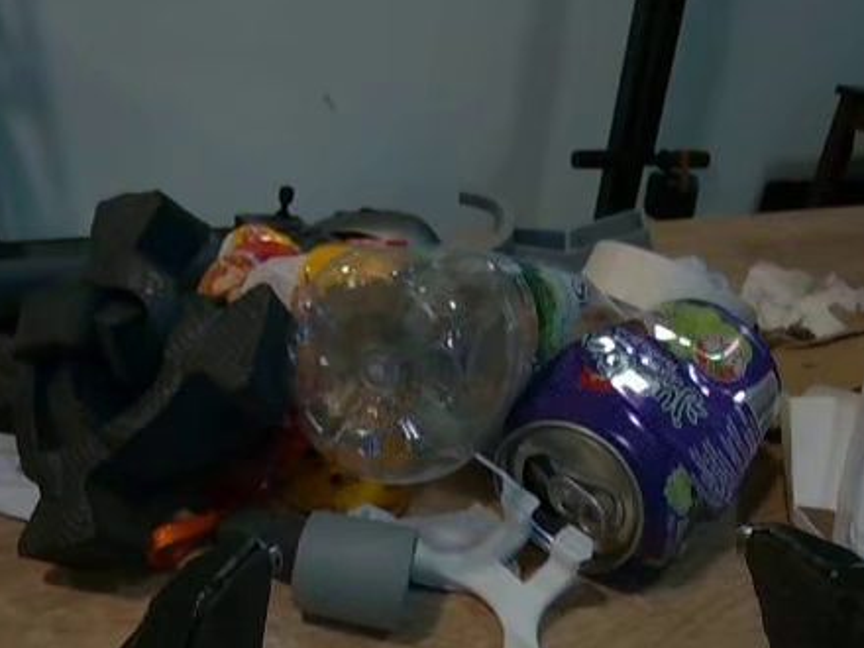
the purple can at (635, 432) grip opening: 6.7 cm
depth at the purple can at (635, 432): 23.1 cm
